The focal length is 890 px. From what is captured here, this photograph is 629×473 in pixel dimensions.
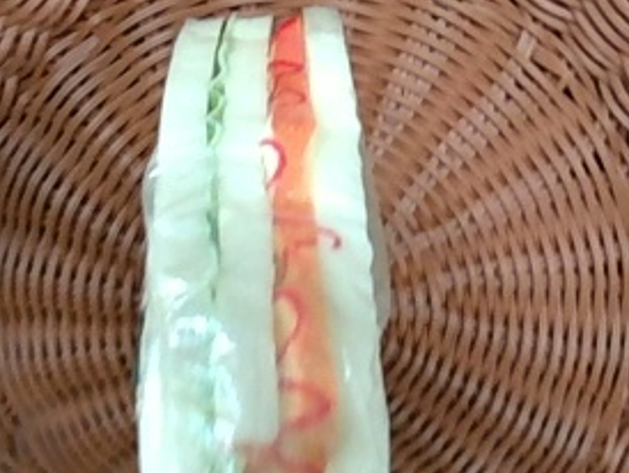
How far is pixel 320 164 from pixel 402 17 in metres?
0.08

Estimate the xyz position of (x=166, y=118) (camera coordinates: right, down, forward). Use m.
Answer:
(-0.037, -0.030, 0.226)

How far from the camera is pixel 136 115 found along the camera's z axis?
276 millimetres

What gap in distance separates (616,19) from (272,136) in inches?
4.24

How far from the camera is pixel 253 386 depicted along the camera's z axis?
0.17 m

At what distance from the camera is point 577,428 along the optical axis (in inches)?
11.17

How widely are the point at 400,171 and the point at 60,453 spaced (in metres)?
0.14

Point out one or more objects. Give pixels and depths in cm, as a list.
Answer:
- sandwich [265,299]: 18.6 cm

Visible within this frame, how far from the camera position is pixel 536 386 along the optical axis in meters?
0.28

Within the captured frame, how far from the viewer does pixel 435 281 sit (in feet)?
0.92

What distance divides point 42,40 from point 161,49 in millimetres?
36

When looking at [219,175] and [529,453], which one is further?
[529,453]

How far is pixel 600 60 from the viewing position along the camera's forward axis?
0.26 m

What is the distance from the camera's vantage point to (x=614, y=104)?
0.27 metres

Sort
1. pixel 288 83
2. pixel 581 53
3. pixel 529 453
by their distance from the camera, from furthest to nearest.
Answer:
pixel 529 453
pixel 581 53
pixel 288 83

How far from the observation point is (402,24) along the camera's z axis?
10.74 inches

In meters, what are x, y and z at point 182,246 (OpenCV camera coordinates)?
(-0.029, 0.002, 0.197)

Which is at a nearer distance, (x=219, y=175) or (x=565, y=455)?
(x=219, y=175)
